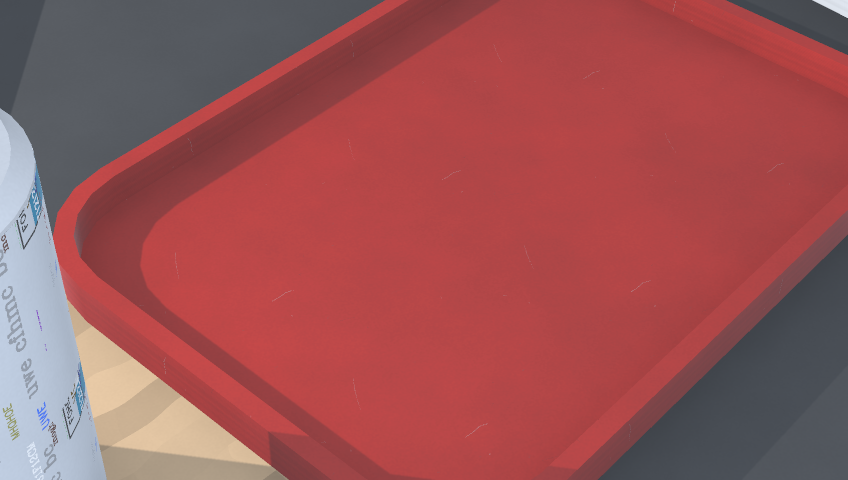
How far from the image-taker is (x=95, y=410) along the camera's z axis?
394 millimetres

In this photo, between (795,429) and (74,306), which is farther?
(74,306)

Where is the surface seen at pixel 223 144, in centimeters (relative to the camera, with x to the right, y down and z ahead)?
(-6.7, -3.2, 47.5)

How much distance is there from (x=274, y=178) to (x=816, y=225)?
17.2 centimetres

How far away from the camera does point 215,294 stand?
42.3cm

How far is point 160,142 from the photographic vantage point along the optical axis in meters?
0.46

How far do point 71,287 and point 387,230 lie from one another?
98mm

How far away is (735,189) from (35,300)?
25.0 centimetres

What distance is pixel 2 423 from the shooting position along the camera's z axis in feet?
0.97

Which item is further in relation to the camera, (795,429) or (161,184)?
(161,184)

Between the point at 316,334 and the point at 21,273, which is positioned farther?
the point at 316,334

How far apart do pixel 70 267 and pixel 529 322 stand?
0.14m

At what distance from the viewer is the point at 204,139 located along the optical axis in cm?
47.0

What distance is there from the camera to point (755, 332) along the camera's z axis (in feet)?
1.38

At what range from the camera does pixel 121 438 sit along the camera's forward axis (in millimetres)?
387

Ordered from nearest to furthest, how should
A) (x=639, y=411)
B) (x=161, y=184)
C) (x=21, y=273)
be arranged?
(x=21, y=273)
(x=639, y=411)
(x=161, y=184)

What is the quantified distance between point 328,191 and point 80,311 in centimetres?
8.9

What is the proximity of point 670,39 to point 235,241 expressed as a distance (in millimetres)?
187

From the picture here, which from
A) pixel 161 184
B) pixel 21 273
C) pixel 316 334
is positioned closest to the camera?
pixel 21 273

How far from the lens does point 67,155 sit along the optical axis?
0.48 meters

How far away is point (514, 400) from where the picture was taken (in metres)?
0.39

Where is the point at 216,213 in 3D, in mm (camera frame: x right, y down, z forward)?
(-66, -8, 450)

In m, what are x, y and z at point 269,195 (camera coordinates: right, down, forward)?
(-0.050, -0.014, 0.457)
